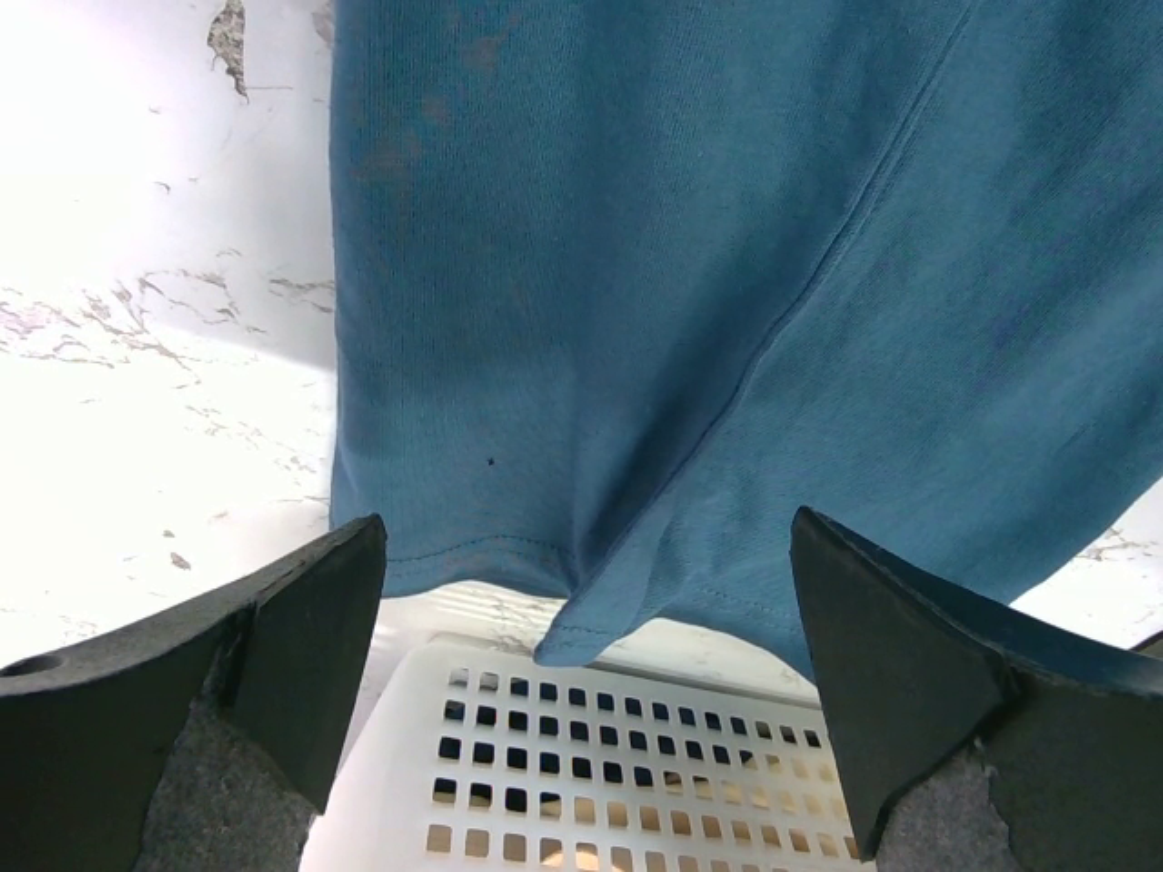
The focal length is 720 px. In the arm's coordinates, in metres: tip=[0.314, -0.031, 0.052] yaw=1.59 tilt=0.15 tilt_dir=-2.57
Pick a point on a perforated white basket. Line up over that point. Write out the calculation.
Perforated white basket: pixel (495, 762)
Going straight down, the gripper lands at: (594, 435)
Offset right in the picture ≈ -0.028 m
Offset up in the picture ≈ -0.103 m
Picture right, in the arm's axes = (cos(yaw), sin(yaw)) = (cos(1.59), sin(1.59)) = (-0.019, 1.000)
Picture up, in the arm's axes = (-sin(yaw), cos(yaw)) = (-1.000, -0.019)
Move = offset right × picture right + offset up × picture up = -0.028 × (-0.019, 1.000) + (-0.103) × (-1.000, -0.019) = (0.104, -0.026) m
Goal = tip + move = (0.314, -0.031) + (0.104, -0.026) = (0.418, -0.057) m
Length of the move = √(0.104² + (-0.026)²) = 0.107 m
Lined up already (within 0.02 m)? 0.107 ≥ 0.02, so no
